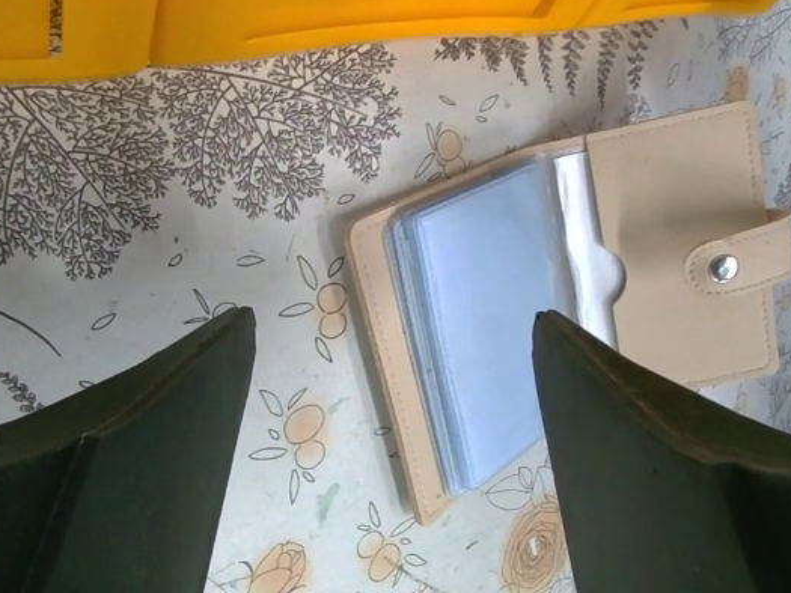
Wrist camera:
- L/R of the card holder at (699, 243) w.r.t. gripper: right
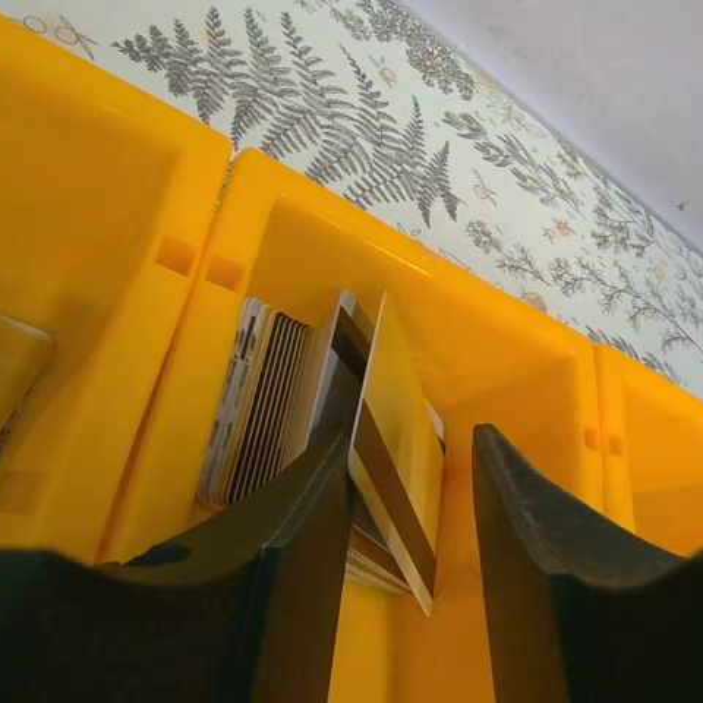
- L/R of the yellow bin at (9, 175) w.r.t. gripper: left
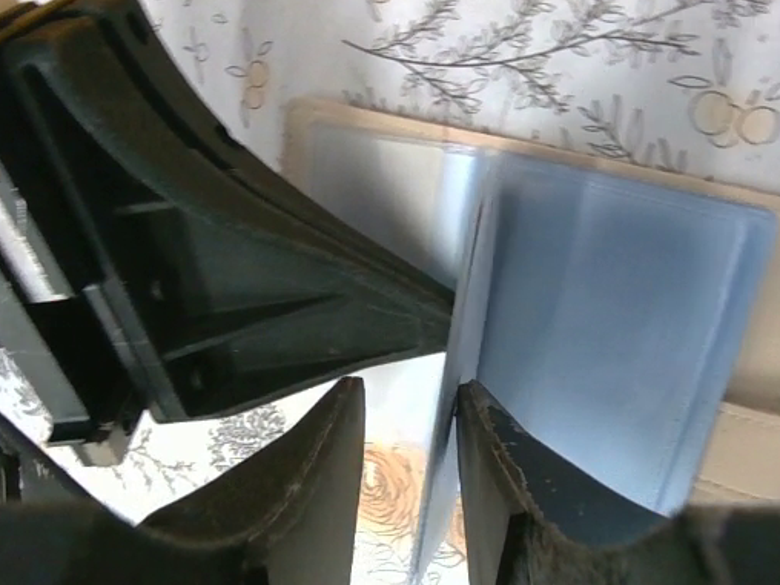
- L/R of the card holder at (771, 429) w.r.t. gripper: right
